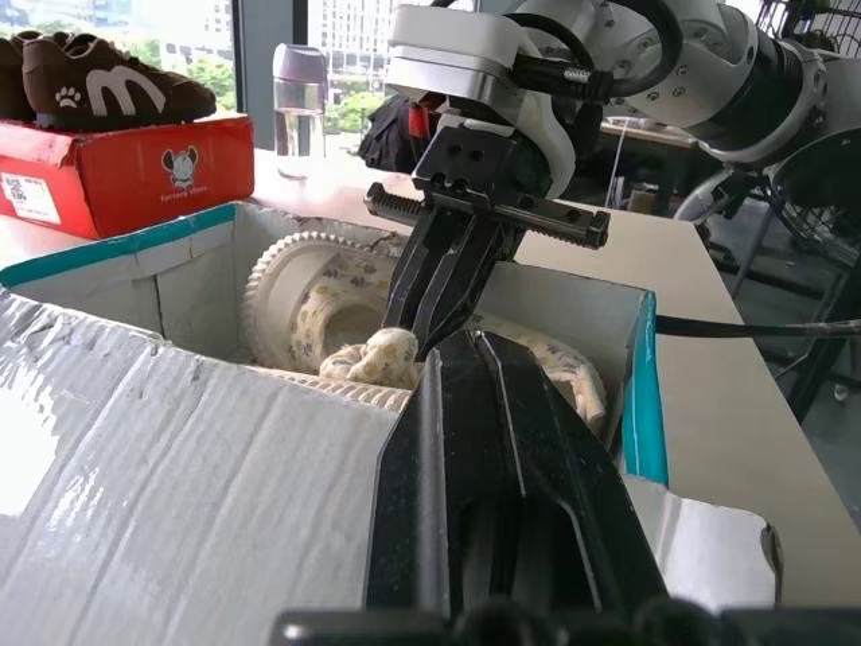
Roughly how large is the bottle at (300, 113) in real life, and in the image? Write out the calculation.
Actual size ≈ 15.5 cm
Edges: (300, 46), (300, 178)
Size in the image = 178 − 46 = 132 px
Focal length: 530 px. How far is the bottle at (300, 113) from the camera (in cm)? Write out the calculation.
Depth = focal length × actual size ÷ size in the image = 530 × 15.5 ÷ 132 = 62.2 cm
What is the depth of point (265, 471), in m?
0.096
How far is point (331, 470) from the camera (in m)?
0.093
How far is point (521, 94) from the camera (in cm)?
17.1
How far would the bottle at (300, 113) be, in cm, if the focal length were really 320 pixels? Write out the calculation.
Depth = focal length × actual size ÷ size in the image = 320 × 15.5 ÷ 132 = 37.6 cm
